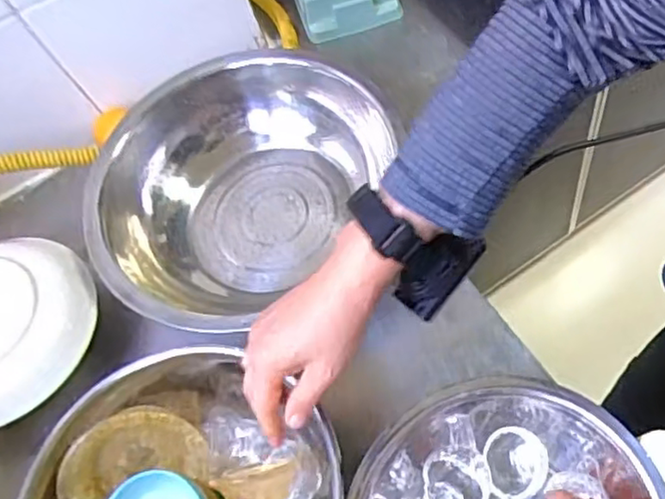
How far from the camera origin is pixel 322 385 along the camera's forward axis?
1.426 feet

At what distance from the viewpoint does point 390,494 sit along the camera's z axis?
53.2cm

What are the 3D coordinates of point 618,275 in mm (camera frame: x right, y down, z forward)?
(689, 64, 1473)

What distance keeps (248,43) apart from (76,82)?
183mm

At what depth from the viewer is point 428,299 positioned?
44.2cm

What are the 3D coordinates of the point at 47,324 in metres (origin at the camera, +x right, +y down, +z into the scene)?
(-0.239, 0.065, 0.619)

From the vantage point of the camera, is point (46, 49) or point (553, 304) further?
point (553, 304)

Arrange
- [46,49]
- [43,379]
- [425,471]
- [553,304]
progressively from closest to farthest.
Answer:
[425,471], [43,379], [46,49], [553,304]

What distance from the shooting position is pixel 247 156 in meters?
0.743

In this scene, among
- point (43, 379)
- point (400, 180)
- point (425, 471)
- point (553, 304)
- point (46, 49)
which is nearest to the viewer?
point (400, 180)

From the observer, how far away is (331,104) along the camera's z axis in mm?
671

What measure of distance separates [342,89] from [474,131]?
31.2cm

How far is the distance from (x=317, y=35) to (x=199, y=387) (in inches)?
17.26

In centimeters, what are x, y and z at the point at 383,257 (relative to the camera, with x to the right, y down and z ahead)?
(3.3, 0.5, 40.3)

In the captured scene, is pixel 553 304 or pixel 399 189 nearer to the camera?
pixel 399 189

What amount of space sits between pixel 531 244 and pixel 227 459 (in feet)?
2.991

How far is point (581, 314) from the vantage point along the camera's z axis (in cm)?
150.7

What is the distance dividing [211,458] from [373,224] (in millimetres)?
273

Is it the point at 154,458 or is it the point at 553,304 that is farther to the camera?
the point at 553,304

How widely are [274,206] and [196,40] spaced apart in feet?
0.671

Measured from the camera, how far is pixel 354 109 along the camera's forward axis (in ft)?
2.171

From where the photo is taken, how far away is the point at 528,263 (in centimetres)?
134.0

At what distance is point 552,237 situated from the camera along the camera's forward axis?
1300 mm
